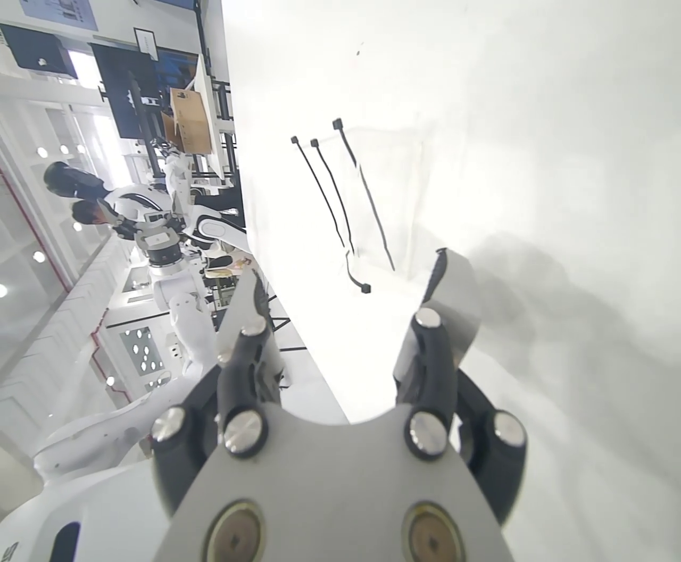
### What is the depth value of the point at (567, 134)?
8.4cm from the camera.

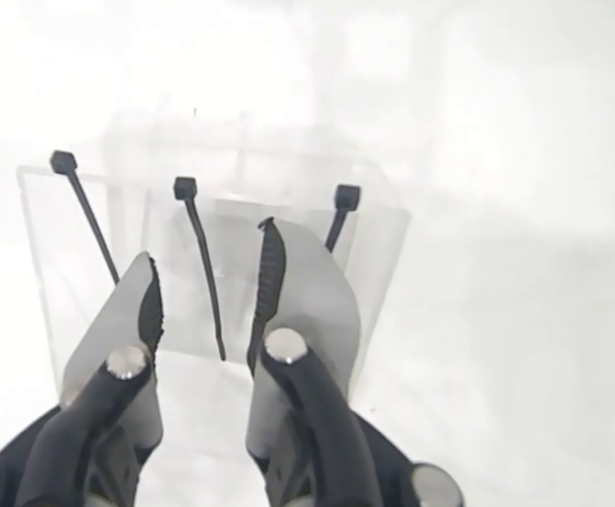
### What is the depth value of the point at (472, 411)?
17.6cm from the camera.

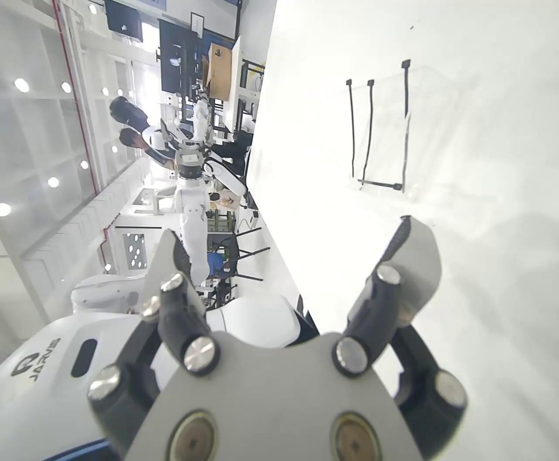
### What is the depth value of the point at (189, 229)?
63.5cm from the camera.

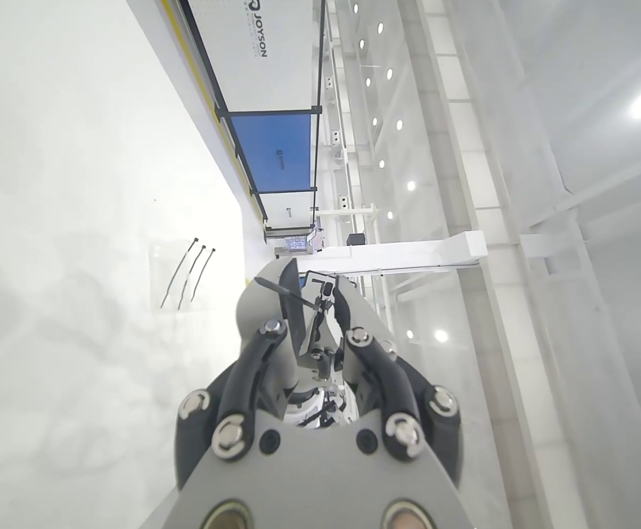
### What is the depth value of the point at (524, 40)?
226.5cm from the camera.

